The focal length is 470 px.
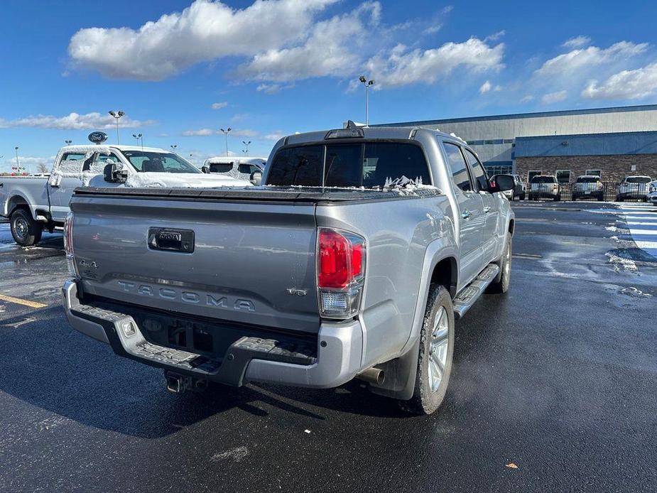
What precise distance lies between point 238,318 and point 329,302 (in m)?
0.59

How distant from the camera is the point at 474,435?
3.01 m

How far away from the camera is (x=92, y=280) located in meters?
3.12

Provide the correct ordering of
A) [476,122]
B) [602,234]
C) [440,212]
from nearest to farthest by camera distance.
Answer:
[440,212] → [602,234] → [476,122]

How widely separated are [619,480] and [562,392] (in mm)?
1083

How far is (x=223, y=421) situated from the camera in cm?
320

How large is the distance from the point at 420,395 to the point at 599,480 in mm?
1043

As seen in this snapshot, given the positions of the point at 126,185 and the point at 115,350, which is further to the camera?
the point at 126,185

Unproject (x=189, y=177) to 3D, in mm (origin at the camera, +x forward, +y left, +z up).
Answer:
(9719, 2861, 1430)

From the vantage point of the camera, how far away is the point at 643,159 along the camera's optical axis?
138 ft

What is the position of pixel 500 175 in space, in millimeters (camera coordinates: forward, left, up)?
(5527, -2019, 838)

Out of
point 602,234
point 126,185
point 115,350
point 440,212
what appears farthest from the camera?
point 602,234

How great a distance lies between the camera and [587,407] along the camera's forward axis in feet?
11.1

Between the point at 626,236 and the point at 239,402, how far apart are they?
12920mm

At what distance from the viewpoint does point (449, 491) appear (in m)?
2.49

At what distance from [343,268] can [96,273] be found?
1.80 meters

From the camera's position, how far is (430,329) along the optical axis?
10.0ft

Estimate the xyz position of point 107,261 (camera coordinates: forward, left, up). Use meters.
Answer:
(2.97, 1.39, -0.09)

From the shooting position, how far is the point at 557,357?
4301mm

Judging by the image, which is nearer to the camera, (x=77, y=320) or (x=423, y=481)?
(x=423, y=481)

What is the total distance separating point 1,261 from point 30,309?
4430mm

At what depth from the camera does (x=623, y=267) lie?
8.55 metres

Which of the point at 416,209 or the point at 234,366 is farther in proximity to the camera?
the point at 416,209
